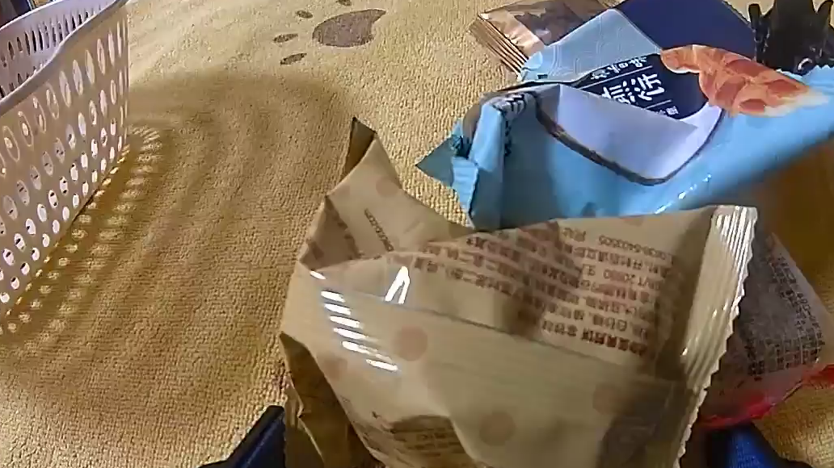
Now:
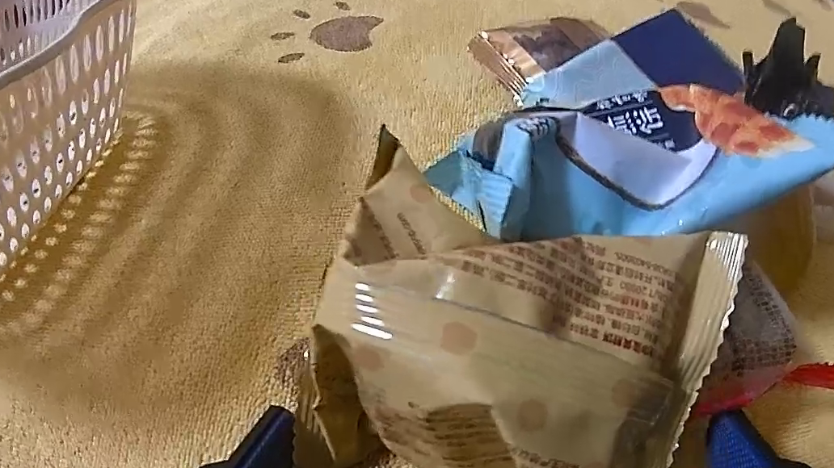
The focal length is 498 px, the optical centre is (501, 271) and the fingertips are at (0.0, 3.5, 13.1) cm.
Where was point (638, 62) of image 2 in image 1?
[643, 29]
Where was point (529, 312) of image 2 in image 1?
[490, 311]
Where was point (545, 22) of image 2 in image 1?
out of view
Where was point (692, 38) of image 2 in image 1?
[704, 1]
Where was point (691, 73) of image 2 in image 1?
[702, 36]
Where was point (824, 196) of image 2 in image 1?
out of view
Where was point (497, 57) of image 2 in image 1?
[499, 38]
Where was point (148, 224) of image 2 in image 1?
[153, 238]
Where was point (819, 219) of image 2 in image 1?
out of view
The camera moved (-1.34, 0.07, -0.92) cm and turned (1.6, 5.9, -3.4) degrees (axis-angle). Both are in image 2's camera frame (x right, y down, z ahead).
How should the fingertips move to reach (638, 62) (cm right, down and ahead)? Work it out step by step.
Match in image 1: (643, 29)
Lens distortion: too large to triangulate
Depth ≈ 18.3 cm
Right of the camera ≈ 5.5 cm
Down from the camera ≈ -8.5 cm
From the fingertips = (right, down, depth) − fingertips = (5.5, -8.5, 18.3) − (0.0, 3.5, 13.1) = (5.5, -12.0, 5.2) cm
Would closing now pinch that exact spot? no
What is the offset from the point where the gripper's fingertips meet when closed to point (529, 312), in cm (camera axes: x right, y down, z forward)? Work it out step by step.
Match in image 1: (490, 311)
Lens distortion: small
Without the rotation = (490, 311) rotated by (-1.6, -5.9, 3.4) degrees = (436, 323)
Disparity in x = 436 − 529 = -93 px
Pixels from centre = 436 − 501 = -65 px
Depth = (focal length × move right − pixels from centre × move ahead) ÷ disparity = (498 × (-1.34) − (-65) × (-0.92)) ÷ (-93) = (-667.32 − 59.8) ÷ (-93) = -727.12 ÷ (-93) = 7.8 cm
Right of the camera = (x − centre x) × depth ÷ focal length = (529 − 501) × 7.8 ÷ 498 = 0.4 cm
Down from the camera = (y − centre y) × depth ÷ focal length = (312 − 271) × 7.8 ÷ 498 = 0.6 cm
From the fingertips = (right, down, depth) − fingertips = (0.4, 0.6, 7.8) − (0.0, 3.5, 13.1) = (0.4, -2.9, -5.3) cm
Would closing now pinch that exact spot? no
